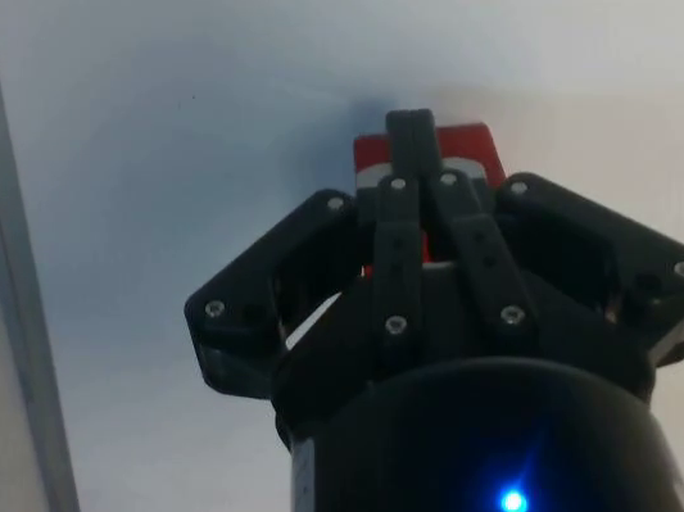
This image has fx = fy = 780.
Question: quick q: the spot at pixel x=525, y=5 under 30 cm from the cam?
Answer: yes

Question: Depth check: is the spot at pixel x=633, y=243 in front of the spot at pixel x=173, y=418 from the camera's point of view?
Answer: yes

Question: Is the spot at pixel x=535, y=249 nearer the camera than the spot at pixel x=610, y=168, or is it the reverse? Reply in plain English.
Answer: The spot at pixel x=535, y=249, by the look of it.

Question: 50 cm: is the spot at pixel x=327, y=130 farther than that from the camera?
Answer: no

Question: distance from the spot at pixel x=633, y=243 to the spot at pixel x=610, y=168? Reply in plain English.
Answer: Somewhere around 13.9 cm.

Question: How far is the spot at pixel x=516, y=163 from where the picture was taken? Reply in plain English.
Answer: Depth: 29.2 cm.

